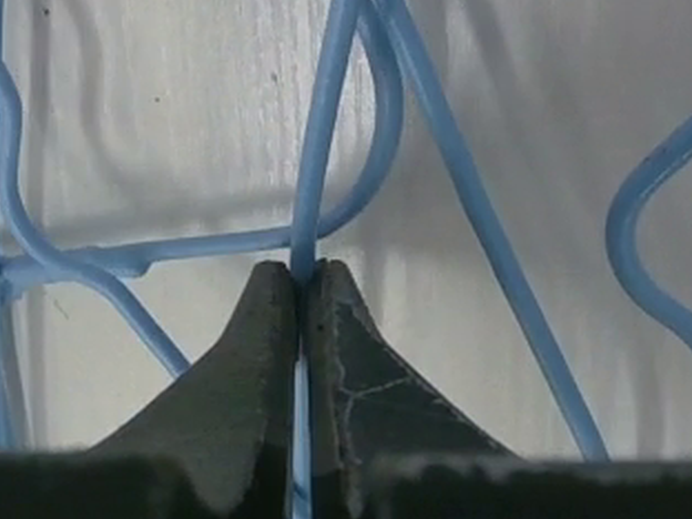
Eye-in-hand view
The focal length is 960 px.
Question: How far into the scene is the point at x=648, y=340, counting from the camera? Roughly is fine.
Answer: Roughly 0.15 m

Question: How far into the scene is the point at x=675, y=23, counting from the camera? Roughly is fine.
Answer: Roughly 0.13 m

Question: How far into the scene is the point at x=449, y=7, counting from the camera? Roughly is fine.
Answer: Roughly 0.13 m

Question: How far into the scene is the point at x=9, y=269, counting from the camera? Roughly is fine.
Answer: Roughly 0.19 m

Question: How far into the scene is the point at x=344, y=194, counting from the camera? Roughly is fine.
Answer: Roughly 0.15 m

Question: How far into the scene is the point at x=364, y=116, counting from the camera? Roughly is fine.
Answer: Roughly 0.15 m

